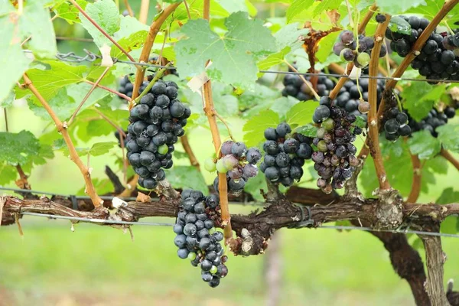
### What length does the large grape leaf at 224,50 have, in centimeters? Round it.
14 centimeters or so.

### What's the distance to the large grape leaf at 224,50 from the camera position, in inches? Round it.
Roughly 50 inches.

